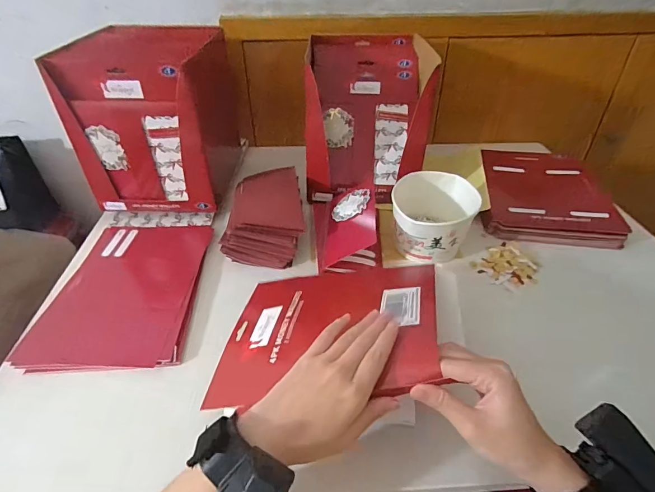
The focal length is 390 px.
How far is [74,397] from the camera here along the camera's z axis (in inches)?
17.55

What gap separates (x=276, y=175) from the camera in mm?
671

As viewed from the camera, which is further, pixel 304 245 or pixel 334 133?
pixel 334 133

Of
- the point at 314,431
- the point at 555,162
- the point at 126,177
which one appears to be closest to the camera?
the point at 314,431

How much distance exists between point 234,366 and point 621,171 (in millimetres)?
1487

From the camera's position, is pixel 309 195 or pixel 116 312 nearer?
pixel 116 312

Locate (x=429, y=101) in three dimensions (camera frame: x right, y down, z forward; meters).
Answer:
(0.158, -0.224, 0.603)

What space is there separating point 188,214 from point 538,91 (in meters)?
0.807

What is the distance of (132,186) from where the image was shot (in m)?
0.690

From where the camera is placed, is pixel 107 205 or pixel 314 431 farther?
pixel 107 205

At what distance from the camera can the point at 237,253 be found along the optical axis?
22.32 inches

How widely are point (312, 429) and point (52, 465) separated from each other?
0.330 meters

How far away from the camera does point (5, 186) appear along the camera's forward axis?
0.863 metres

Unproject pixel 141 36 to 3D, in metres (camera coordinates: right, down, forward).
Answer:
(-0.277, -0.313, 0.582)

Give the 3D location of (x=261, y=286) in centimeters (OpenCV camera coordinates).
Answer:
(-9.1, 5.5, 53.2)

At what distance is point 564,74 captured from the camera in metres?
0.852

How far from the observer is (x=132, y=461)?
462 millimetres

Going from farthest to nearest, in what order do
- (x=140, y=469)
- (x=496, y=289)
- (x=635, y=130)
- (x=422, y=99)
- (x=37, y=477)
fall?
1. (x=635, y=130)
2. (x=422, y=99)
3. (x=496, y=289)
4. (x=140, y=469)
5. (x=37, y=477)

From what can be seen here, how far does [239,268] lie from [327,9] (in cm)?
53.6

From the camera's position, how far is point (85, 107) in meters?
0.559

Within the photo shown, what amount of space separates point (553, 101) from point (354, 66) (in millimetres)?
492

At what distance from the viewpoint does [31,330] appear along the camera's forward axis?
488mm

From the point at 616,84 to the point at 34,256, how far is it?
1280 millimetres
